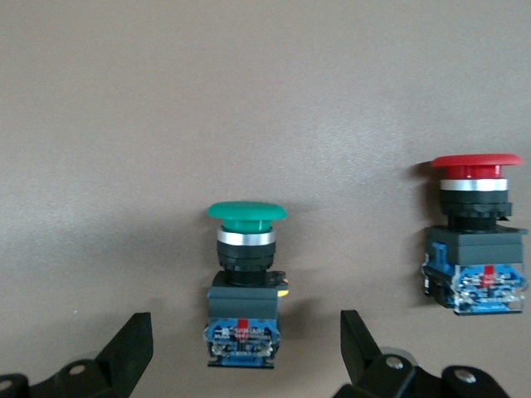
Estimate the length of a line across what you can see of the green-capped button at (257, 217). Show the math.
True size ≈ 3.5 cm
Opposite edges: (213, 217), (284, 217)
Apparent size = 284 - 213 = 71 px
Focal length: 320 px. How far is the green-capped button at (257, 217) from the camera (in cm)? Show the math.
Distance from the camera = focal length * true size / apparent size = 320 * 3.5 / 71 = 15.8 cm
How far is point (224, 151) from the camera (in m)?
0.177
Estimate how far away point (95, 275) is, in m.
0.176
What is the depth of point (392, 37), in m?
0.177
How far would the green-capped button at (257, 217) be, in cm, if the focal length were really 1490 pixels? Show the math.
Distance from the camera = focal length * true size / apparent size = 1490 * 3.5 / 71 = 73.5 cm
